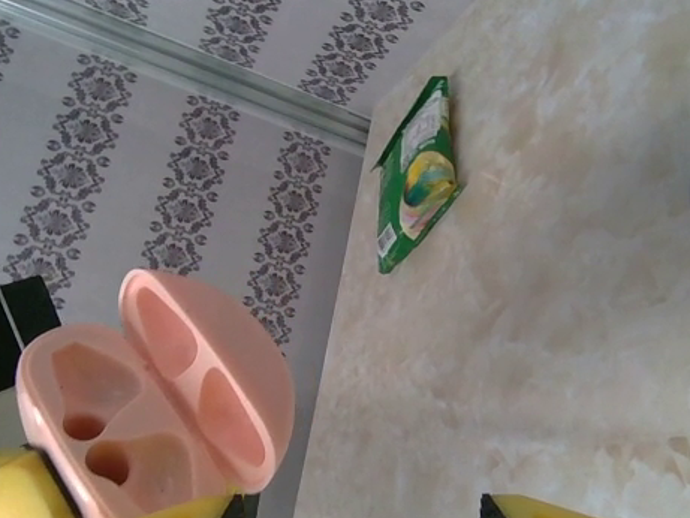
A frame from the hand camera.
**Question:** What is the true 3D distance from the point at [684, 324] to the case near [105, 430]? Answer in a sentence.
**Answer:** The estimated distance from the case near [105, 430] to the point at [684, 324] is 25.1 cm.

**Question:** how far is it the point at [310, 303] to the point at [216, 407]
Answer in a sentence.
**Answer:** distance from the point at [310, 303] to the point at [216, 407] is roughly 67.7 cm

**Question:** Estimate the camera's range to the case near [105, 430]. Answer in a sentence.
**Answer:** The distance from the camera to the case near [105, 430] is 10.6 cm.

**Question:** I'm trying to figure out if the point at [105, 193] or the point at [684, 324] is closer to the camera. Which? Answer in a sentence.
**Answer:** For the point at [105, 193] versus the point at [684, 324], closer to the camera is the point at [684, 324].

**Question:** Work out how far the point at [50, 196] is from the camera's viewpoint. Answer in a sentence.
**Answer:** The point at [50, 196] is at a depth of 69.7 cm.

